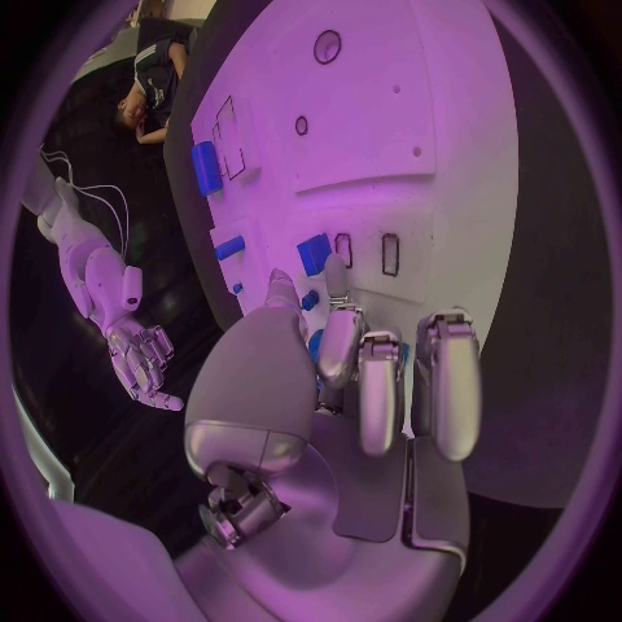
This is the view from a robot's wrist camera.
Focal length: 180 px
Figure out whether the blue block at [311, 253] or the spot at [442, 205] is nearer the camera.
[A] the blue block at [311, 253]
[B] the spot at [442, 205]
[B]
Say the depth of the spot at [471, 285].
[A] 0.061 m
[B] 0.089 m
[B]
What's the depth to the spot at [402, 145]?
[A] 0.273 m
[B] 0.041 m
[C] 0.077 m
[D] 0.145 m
[C]
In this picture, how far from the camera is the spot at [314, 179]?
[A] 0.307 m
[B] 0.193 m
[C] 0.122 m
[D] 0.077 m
[C]
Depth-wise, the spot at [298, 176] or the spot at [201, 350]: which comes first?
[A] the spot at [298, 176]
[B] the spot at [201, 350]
[A]
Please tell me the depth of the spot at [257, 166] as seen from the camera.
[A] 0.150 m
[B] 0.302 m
[A]
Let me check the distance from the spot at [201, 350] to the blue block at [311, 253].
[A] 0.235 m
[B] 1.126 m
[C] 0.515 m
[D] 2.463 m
[B]
